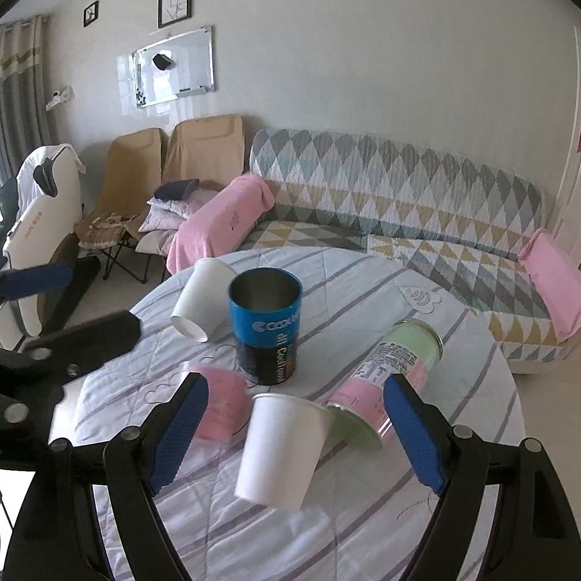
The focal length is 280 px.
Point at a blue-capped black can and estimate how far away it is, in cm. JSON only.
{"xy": [266, 297], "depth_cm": 24.9}
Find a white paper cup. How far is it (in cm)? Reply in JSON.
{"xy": [288, 430], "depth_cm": 18.9}
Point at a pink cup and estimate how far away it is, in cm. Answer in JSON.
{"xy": [228, 410], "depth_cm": 21.9}
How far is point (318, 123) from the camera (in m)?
1.16
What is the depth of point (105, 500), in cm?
16.9
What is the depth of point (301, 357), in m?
0.31
